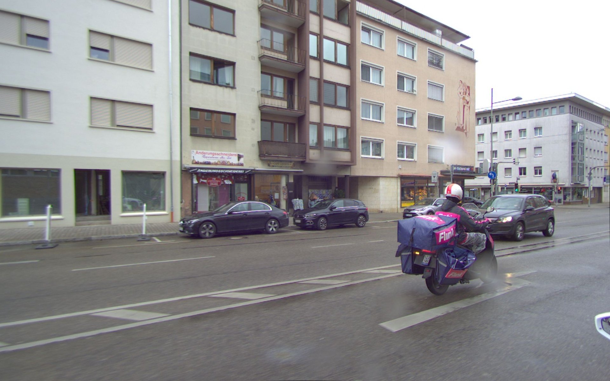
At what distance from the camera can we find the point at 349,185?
85.8ft

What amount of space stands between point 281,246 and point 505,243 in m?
6.86

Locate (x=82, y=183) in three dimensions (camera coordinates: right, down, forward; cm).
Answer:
(-1120, -47, 1560)

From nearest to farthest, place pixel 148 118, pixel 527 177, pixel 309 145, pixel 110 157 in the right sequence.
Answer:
pixel 110 157, pixel 148 118, pixel 309 145, pixel 527 177

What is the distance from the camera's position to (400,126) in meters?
26.5

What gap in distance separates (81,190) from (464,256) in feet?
68.2

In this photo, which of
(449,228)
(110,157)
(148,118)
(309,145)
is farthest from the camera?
(309,145)

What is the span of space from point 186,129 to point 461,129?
26475 millimetres

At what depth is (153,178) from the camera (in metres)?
16.2

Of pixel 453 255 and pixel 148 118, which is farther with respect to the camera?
pixel 148 118

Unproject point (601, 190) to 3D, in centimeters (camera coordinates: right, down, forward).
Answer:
(5323, -41, 5662)

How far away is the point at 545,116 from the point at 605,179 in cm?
1617

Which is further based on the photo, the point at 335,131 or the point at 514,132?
the point at 514,132

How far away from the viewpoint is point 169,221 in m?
15.6

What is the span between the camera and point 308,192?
23.5 metres

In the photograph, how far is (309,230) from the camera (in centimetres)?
1416

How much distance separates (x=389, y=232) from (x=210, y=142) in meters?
15.4

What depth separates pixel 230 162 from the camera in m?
18.3

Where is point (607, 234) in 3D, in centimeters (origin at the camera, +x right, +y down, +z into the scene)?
(1168, 155, 1217)

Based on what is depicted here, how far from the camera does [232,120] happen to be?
19.4 meters

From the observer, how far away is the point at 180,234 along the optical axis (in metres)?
12.6

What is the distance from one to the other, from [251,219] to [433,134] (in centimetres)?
2201
